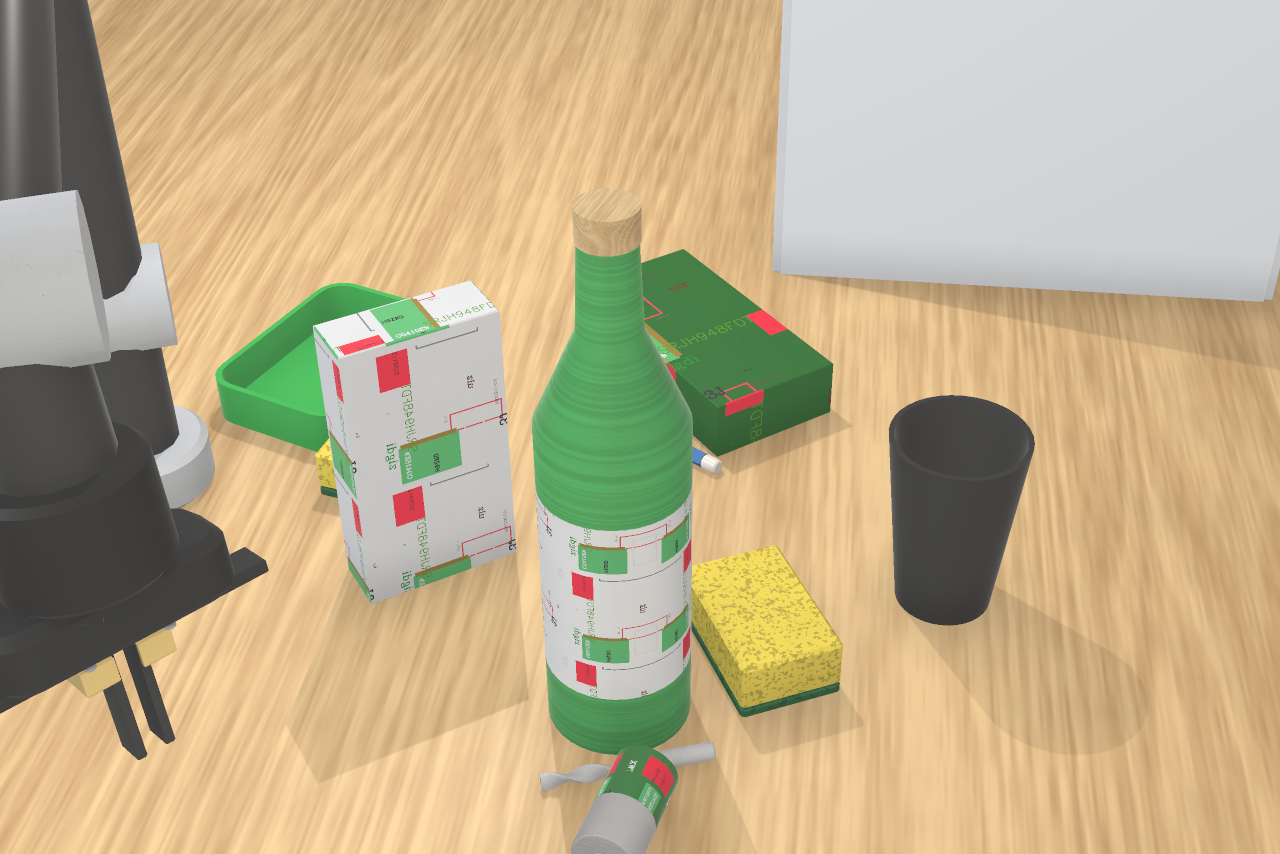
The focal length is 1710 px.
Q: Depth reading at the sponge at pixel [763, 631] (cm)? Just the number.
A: 90.9
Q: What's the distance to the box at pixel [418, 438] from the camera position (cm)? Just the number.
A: 93.5
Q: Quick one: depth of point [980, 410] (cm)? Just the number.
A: 94.7
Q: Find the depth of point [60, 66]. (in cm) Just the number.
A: 87.7
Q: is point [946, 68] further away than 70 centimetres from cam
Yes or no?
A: yes
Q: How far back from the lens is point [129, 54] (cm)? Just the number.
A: 160.7
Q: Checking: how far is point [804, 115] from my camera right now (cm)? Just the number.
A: 119.5
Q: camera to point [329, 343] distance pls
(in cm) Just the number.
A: 89.3
